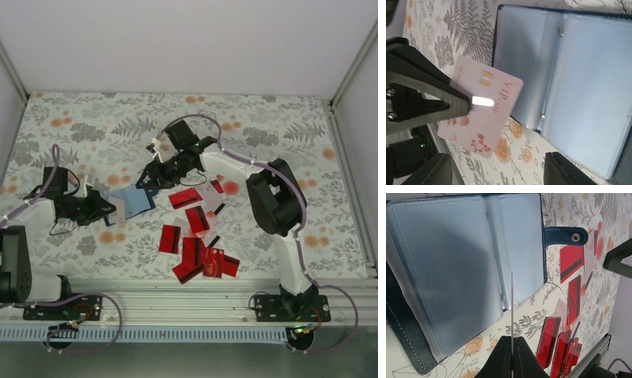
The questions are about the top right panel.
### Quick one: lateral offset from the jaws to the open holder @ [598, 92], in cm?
It's 6.1 cm to the right.

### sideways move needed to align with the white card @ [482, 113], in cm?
For the white card @ [482, 113]: 1.5 cm to the left.

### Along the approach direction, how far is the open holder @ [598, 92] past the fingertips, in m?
The open holder @ [598, 92] is 0.055 m ahead.

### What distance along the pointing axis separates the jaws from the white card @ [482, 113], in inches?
3.4 in along the approach axis.

